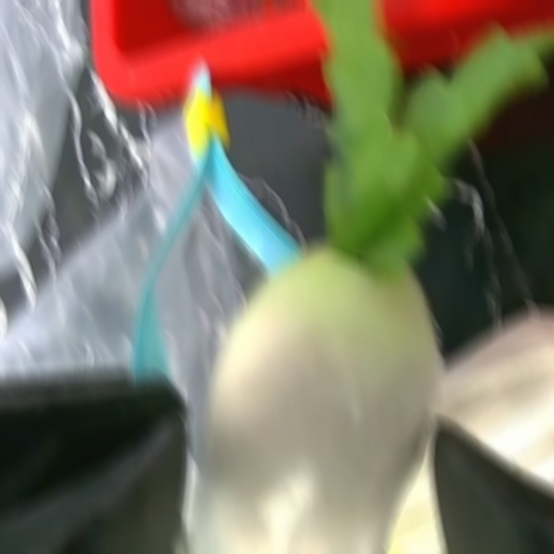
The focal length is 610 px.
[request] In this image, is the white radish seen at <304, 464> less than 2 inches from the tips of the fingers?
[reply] Yes.
